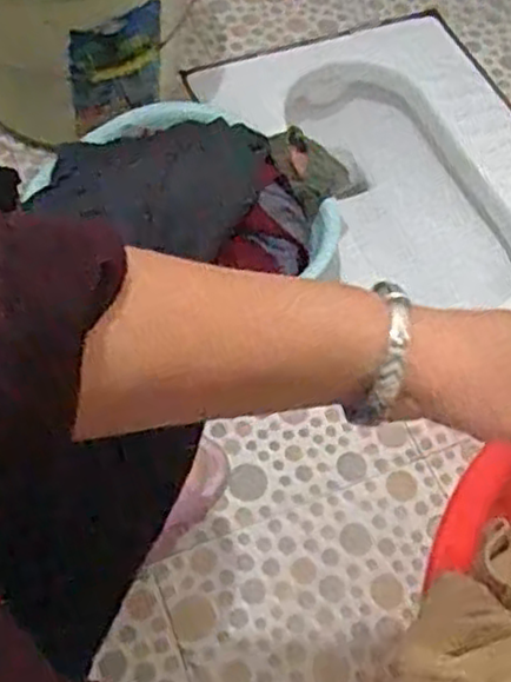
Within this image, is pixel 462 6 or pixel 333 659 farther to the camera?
pixel 462 6

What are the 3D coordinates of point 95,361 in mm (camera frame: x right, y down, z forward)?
(-57, 7, 304)

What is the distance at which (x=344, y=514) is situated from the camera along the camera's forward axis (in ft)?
2.79

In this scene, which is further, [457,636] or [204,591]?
[204,591]

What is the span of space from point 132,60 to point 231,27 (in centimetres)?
31.6

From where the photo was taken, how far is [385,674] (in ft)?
2.54

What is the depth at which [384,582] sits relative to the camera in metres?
0.82

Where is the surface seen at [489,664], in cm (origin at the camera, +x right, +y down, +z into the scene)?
(15.9, 21.8, 58.1)

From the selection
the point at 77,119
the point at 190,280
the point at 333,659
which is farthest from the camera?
the point at 77,119

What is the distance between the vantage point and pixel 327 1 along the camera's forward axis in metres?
1.21

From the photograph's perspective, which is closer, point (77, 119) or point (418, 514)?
point (418, 514)

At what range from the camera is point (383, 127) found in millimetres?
1233

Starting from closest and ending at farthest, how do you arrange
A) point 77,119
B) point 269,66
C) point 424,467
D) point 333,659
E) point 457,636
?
point 457,636 → point 333,659 → point 424,467 → point 77,119 → point 269,66

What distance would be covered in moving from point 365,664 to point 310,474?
0.605ft

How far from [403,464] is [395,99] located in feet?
1.96

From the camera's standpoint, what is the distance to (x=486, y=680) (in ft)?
1.89

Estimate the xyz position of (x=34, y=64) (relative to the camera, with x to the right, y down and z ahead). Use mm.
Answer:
(-249, -312, 934)

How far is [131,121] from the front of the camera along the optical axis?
935 millimetres

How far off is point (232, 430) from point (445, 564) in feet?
0.97

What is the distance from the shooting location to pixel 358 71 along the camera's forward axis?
1.19m

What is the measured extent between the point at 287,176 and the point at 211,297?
0.60 m

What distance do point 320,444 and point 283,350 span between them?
56.7cm

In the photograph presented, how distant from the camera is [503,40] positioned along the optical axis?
3.909ft
